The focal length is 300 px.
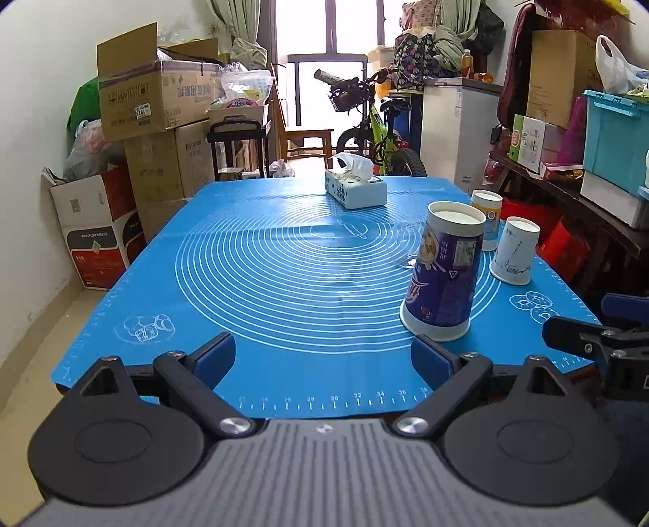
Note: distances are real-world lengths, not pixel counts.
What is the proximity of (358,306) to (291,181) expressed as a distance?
1.665 ft

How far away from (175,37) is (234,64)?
619mm

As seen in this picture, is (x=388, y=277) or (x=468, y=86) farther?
(x=468, y=86)

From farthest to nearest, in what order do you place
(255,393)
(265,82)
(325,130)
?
(325,130), (265,82), (255,393)

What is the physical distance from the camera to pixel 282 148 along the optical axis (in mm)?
2134

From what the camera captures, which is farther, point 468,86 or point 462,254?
point 468,86

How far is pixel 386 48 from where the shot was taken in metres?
2.149

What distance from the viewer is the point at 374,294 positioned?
354 mm

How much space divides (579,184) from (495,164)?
569 mm

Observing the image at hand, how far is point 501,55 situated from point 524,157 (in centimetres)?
116.9

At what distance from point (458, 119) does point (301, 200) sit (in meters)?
1.218

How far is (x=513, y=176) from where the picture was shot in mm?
1182

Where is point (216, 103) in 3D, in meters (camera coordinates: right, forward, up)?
(-0.377, 0.893, 0.560)

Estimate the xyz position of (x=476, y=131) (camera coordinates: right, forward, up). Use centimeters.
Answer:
(79.4, 135.1, 70.6)

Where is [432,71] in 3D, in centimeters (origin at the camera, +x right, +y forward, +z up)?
(76.1, 175.2, 138.6)

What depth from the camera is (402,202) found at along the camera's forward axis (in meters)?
0.622

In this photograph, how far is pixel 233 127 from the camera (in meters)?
0.904

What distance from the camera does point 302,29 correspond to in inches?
95.89

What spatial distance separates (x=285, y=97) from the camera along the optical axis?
8.495 feet

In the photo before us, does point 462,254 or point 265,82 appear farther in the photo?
point 265,82

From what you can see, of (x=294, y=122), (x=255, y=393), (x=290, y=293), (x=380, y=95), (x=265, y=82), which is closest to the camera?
(x=255, y=393)

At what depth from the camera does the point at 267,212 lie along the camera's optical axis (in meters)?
0.579

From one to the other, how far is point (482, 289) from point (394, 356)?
172mm
